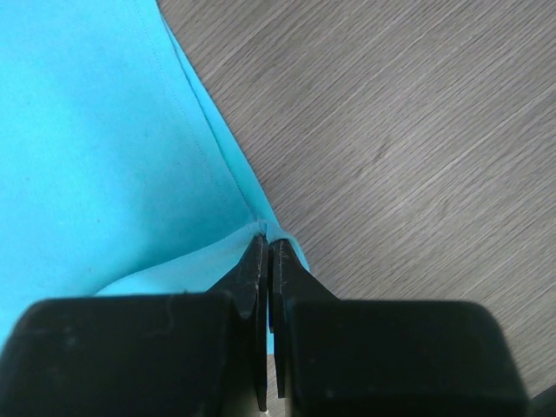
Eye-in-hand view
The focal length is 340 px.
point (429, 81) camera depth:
0.19 m.
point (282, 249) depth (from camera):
0.13 m.
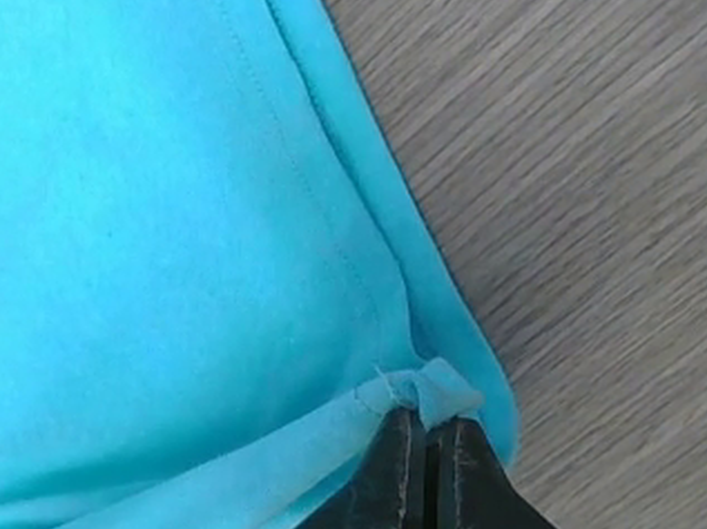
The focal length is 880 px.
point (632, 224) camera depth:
0.20 m.
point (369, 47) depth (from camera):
0.22 m.
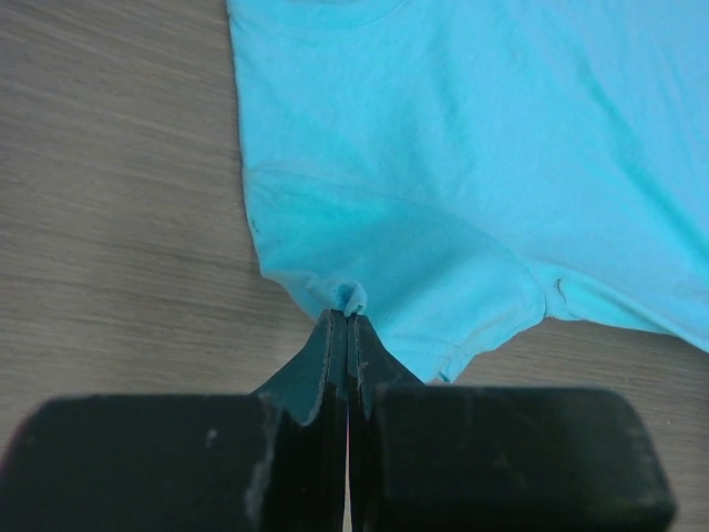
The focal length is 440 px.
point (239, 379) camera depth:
0.25 m.
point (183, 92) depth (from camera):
0.25 m.
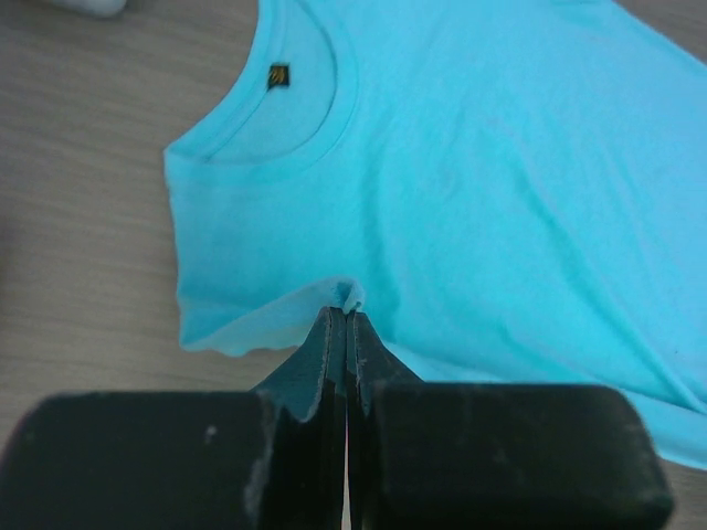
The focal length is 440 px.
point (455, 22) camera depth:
0.36 m.
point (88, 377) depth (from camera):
0.28 m.
